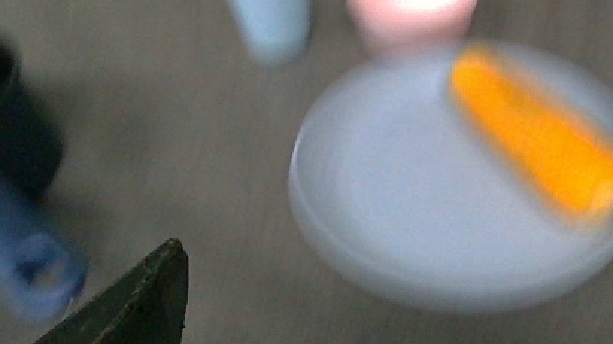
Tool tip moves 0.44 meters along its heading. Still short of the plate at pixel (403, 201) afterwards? Nope
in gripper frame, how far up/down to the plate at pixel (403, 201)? 0.154 meters down
